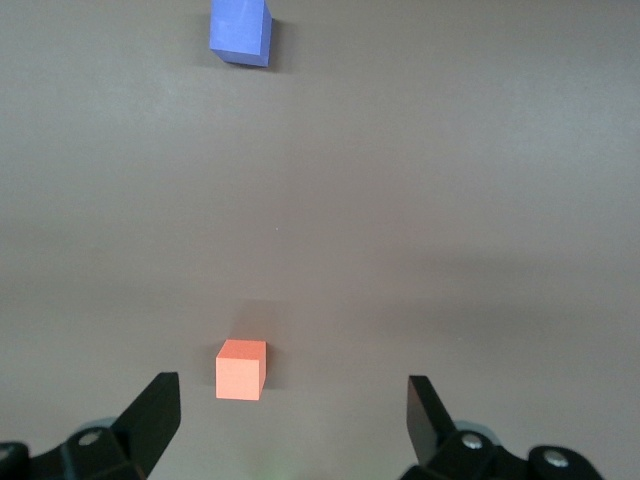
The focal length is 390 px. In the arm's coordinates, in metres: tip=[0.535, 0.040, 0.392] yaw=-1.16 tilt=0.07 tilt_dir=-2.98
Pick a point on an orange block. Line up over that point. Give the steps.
Orange block: at (241, 360)
Where the gripper would land: (317, 231)
Offset right in the image ≈ -0.105 m
Offset up in the image ≈ -0.169 m
Image right, in the arm's axes = (cos(yaw), sin(yaw)) = (cos(-1.16), sin(-1.16)) = (0.399, -0.917)
Image up, in the arm's axes = (-sin(yaw), cos(yaw)) = (0.917, 0.399)
Move = offset right × image right + offset up × image up = -0.105 × (0.399, -0.917) + (-0.169) × (0.917, 0.399) = (-0.197, 0.029) m
New position = tip + move = (0.535, 0.040) + (-0.197, 0.029) = (0.338, 0.069) m
Distance to move = √((-0.197)² + 0.029²) = 0.199 m
Lined up before the move (within 0.02 m)? 0.199 ≥ 0.02, so no
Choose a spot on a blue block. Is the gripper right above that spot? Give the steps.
Blue block: at (241, 22)
Where the gripper would land: (317, 231)
Offset right in the image ≈ -0.081 m
Offset up in the image ≈ 0.253 m
Image right, in the arm's axes = (cos(yaw), sin(yaw)) = (cos(-1.16), sin(-1.16)) = (0.399, -0.917)
Image up, in the arm's axes = (-sin(yaw), cos(yaw)) = (0.917, 0.399)
Move = offset right × image right + offset up × image up = -0.081 × (0.399, -0.917) + 0.253 × (0.917, 0.399) = (0.200, 0.175) m
New position = tip + move = (0.535, 0.040) + (0.200, 0.175) = (0.735, 0.215) m
Distance to move = √(0.200² + 0.175²) = 0.266 m
Lined up (within 0.02 m)? 0.266 ≥ 0.02, so no
